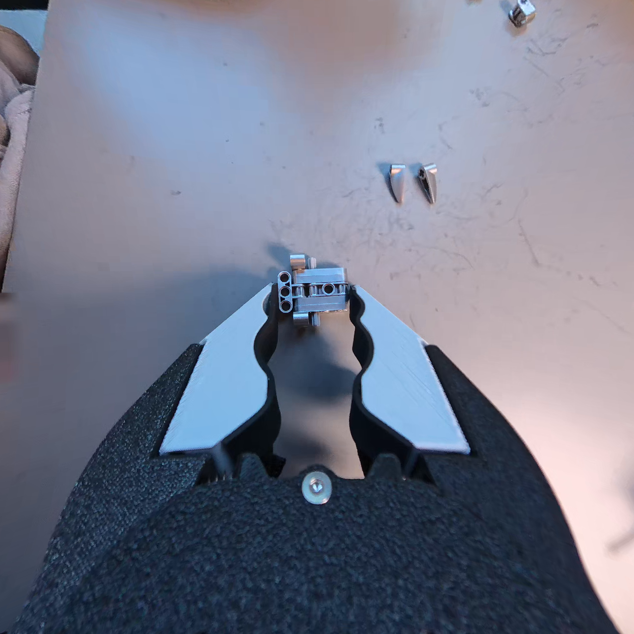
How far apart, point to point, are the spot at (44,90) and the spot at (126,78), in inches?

Approx. 1.9 inches

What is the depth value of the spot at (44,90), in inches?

Approx. 6.4 inches

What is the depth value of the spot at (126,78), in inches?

Approx. 6.5 inches

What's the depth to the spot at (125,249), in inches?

Approx. 6.0 inches

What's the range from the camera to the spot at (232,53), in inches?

Approx. 6.7 inches

